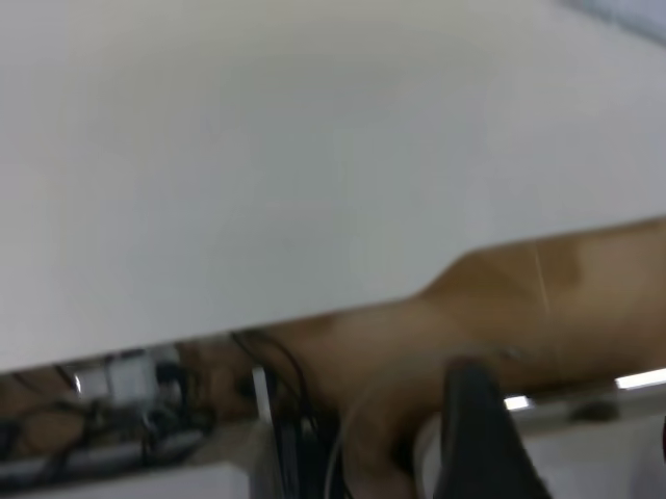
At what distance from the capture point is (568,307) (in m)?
1.305

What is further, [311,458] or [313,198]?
[311,458]

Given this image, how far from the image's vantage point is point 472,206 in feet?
1.467

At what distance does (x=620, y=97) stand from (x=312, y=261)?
0.813ft

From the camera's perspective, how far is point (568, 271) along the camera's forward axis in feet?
4.279

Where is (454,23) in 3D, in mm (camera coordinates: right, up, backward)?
(81, 166, -456)

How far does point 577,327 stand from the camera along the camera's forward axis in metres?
1.308

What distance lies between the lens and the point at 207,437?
3.762 feet

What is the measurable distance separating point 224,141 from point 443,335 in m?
0.925

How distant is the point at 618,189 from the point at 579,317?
3.017 ft

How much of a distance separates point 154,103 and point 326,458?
0.956m

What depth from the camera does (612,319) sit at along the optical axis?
1.311 m

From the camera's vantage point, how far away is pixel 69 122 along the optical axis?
44.2 cm

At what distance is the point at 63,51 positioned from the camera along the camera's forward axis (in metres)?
0.445

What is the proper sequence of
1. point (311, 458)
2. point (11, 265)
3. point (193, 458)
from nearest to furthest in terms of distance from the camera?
1. point (11, 265)
2. point (193, 458)
3. point (311, 458)

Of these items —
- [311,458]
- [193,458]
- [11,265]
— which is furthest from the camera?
[311,458]

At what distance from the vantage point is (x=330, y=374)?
1.273 metres

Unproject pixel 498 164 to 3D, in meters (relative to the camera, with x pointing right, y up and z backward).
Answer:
(0.112, 0.065, -0.450)

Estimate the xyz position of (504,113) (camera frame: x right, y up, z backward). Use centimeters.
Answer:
(11.6, 10.2, -45.3)

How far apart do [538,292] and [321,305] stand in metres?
0.959

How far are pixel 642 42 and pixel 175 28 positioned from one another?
1.087ft

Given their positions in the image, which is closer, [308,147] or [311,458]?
[308,147]
